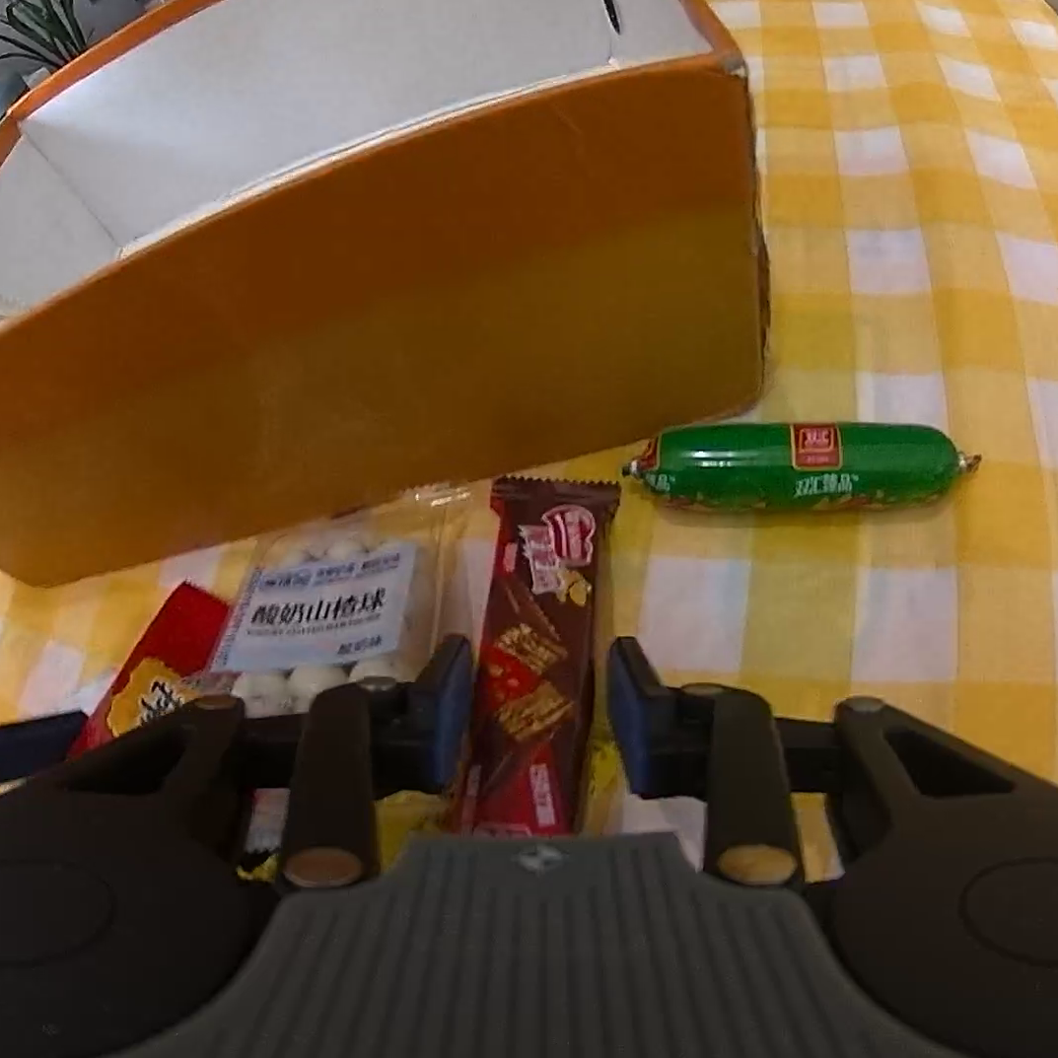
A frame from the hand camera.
width of the green sausage stick @ (709, 466)?
A. 1.4 in B. 0.8 in C. 4.0 in D. 2.4 in
B. 0.8 in
Which has more distance from the camera: the orange box @ (407, 203) or the green sausage stick @ (709, 466)?
A. the orange box B. the green sausage stick
B. the green sausage stick
Give an estimate of the distance between the green sausage stick @ (709, 466) and the orange box @ (407, 203).
A. 1.8 in B. 0.9 in C. 3.9 in D. 0.4 in
C. 3.9 in
